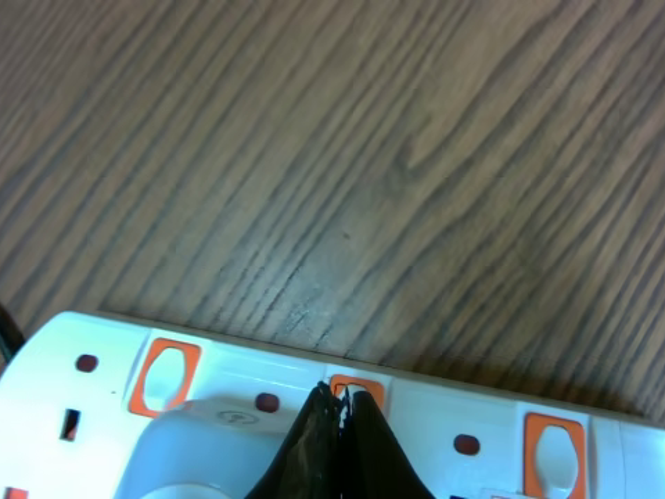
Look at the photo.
What depth would a depth sensor at the camera report for the spot at (521, 319) (inches)?
5.7in
closer one? the spot at (432, 390) / the spot at (488, 215)
The spot at (432, 390)
How far does the camera sit from the spot at (466, 233) (inches)?
5.9in
How far away from the viewer does the spot at (21, 366) sit (inches)?
5.3in
